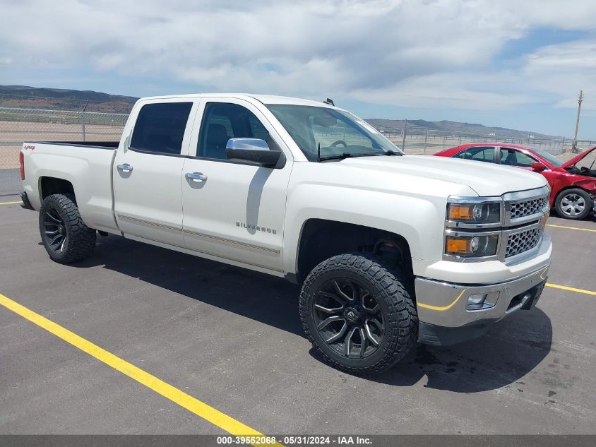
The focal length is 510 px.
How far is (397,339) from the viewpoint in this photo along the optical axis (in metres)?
3.40

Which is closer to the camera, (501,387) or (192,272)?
(501,387)

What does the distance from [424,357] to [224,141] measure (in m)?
2.51

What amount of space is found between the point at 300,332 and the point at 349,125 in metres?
2.03

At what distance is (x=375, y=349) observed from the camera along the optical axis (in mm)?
3565

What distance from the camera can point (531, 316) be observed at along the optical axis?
4.97 meters

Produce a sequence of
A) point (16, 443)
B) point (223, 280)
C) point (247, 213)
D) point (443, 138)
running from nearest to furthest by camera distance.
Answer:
1. point (16, 443)
2. point (247, 213)
3. point (223, 280)
4. point (443, 138)

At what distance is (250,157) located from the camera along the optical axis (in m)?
3.86

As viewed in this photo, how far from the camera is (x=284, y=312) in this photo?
4891 mm

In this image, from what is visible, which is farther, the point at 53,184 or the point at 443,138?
the point at 443,138

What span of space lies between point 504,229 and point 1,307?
4.37 m

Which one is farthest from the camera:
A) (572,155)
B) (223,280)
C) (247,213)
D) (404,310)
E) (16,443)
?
(572,155)

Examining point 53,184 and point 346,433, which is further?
point 53,184

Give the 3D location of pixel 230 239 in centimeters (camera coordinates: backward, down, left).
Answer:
(-434, 14, 57)

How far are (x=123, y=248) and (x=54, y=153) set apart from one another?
158 centimetres

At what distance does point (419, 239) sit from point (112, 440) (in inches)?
84.7

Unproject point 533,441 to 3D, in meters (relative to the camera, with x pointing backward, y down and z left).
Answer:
(-2.96, 1.26, -1.36)

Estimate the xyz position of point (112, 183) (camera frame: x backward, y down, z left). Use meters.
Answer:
(-5.29, -0.41, 1.91)

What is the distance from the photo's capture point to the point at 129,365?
371 centimetres

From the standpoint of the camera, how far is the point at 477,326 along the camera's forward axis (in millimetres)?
3393

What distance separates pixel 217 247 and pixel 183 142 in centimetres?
105

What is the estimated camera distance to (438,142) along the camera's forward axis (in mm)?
36570

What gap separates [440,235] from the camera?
10.5ft
